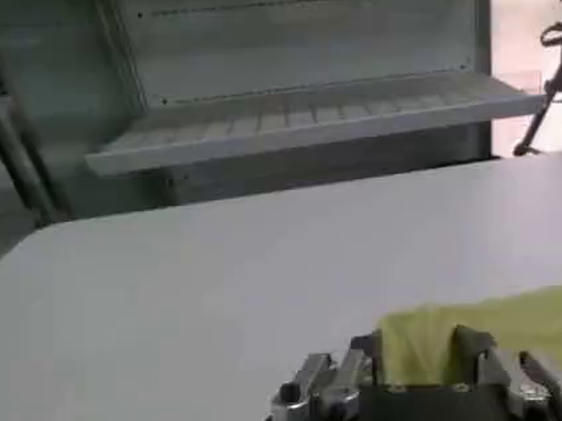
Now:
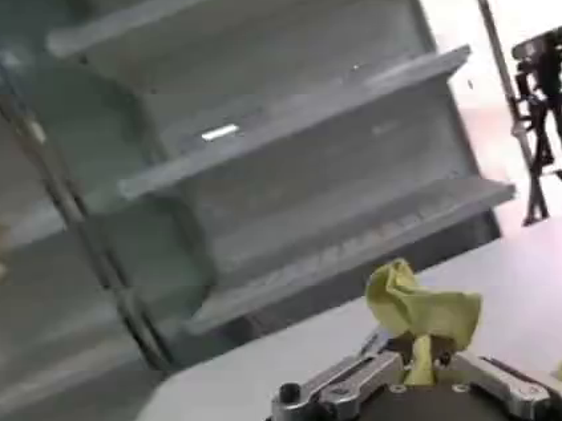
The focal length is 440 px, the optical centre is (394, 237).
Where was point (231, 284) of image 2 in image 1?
[161, 124]
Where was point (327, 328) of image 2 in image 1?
[326, 212]
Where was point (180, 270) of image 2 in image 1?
[88, 85]
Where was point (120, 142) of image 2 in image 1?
out of view
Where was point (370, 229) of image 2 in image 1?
[353, 102]
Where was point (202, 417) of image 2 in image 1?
[98, 313]
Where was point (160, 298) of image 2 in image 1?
[52, 118]
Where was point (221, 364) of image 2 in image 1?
[140, 227]
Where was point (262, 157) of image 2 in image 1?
out of view
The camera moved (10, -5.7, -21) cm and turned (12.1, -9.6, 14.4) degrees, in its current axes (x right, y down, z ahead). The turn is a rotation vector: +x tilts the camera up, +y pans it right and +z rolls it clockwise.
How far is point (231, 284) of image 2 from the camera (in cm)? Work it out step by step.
Same point in image 1: (161, 124)
Lens distortion: small
Without the rotation = (161, 124) rotated by (-12.1, 9.6, -14.4) degrees = (244, 270)
Parallax in y = 270 − 284 = -14 px
Pixels from centre = 270 − 237 = 33 px
Depth = (focal length × move down − pixels from centre × move ahead) / parallax = (440 × (-5.7) − 33 × (-21)) / (-14) = (-2508 − (-693)) / (-14) = -1815 / (-14) = 129.6 cm
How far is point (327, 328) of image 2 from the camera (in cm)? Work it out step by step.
Same point in image 1: (326, 212)
Lens distortion: small
Without the rotation = (326, 212) rotated by (-12.1, 9.6, -14.4) degrees = (407, 313)
Parallax in x = 407 − 327 = 80 px
Pixels from centre = 407 − 394 = 13 px
Depth = (focal length × move right − pixels from centre × move ahead) / parallax = (440 × 10 − 13 × (-21)) / 80 = (4400 − (-273)) / 80 = 4673 / 80 = 58.4 cm
